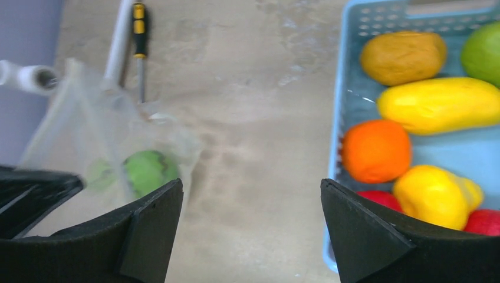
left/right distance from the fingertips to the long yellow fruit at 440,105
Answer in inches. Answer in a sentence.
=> The side-to-side move that centers the gripper on the long yellow fruit at 440,105 is 7.7 inches right.
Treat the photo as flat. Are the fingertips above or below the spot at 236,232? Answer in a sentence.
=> In the photo, the fingertips are above the spot at 236,232.
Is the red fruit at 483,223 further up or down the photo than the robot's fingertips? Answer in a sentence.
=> The red fruit at 483,223 is further down in the photo.
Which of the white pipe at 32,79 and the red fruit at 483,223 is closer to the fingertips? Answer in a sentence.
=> Considering the red fruit at 483,223 and the white pipe at 32,79, the one nearest the gripper tips turns out to be the red fruit.
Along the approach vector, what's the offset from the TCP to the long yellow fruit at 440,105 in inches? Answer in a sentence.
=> Along the gripper's pointing direction, the long yellow fruit at 440,105 lies ahead of the fingertips by 5.1 inches.
